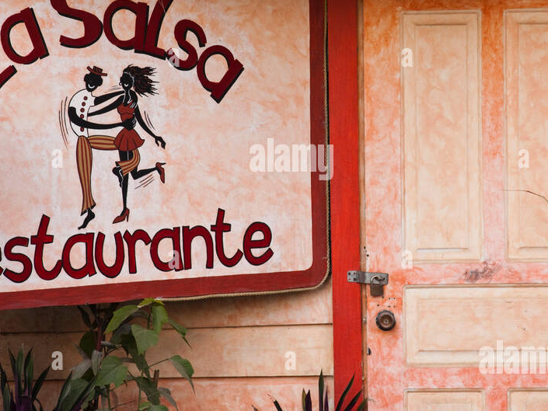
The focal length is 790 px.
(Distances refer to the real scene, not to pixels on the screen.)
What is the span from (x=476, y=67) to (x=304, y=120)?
2.46 ft

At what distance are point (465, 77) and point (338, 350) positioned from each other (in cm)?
126

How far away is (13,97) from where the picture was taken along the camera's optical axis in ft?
10.1

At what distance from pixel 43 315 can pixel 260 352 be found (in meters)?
0.93

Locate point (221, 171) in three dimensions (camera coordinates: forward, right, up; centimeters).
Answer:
(324, -21, 14)

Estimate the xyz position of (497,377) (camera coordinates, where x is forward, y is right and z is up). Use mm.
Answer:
(3286, 930, -714)

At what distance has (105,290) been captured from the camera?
3.13 metres

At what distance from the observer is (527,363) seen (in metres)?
3.28

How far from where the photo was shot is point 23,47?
3.10 metres

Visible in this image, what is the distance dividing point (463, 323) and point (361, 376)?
48 cm

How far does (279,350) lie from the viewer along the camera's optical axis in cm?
338

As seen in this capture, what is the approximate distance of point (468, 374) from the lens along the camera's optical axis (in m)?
3.30

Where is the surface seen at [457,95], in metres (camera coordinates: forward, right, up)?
(3.29, 0.77, 0.46)

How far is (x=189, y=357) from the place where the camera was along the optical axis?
133 inches

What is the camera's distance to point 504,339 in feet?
10.8

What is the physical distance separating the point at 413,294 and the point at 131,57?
1512 millimetres

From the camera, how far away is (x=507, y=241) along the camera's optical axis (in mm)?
3292

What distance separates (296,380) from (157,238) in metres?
0.85
